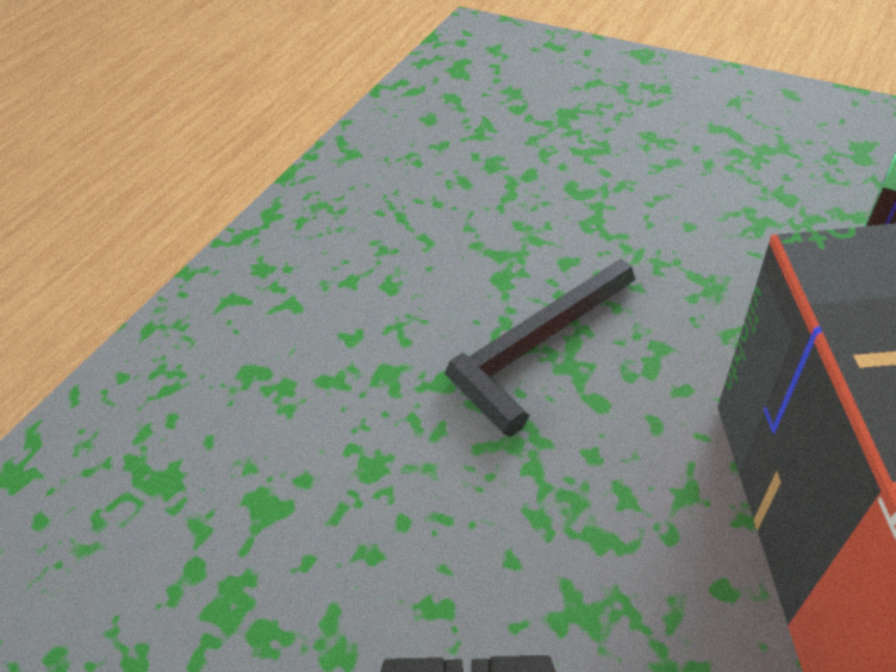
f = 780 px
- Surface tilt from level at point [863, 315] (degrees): 0
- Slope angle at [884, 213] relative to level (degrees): 90
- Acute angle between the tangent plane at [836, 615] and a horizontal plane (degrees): 90
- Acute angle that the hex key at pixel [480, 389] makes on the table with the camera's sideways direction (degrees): 37
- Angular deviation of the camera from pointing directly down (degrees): 40
